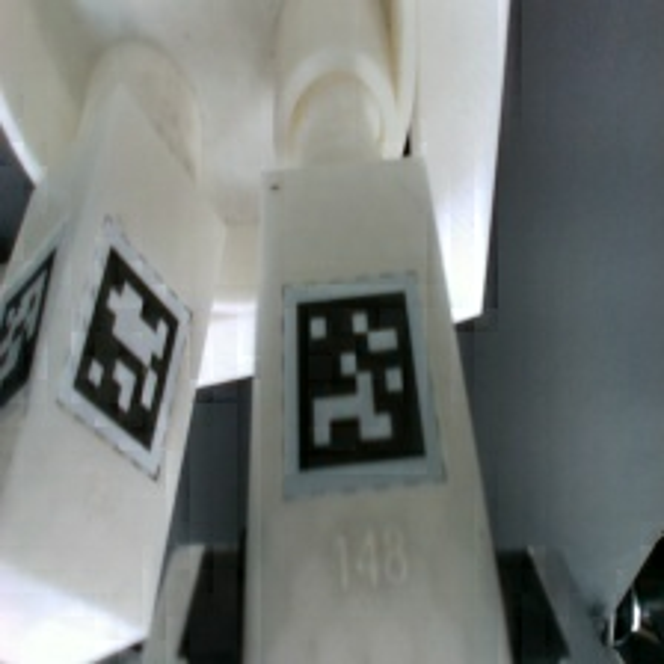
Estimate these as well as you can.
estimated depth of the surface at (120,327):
10.5 cm
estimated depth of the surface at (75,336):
9.6 cm
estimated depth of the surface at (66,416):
9.3 cm
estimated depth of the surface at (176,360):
11.8 cm
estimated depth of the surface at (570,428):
26.1 cm
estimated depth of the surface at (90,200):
10.1 cm
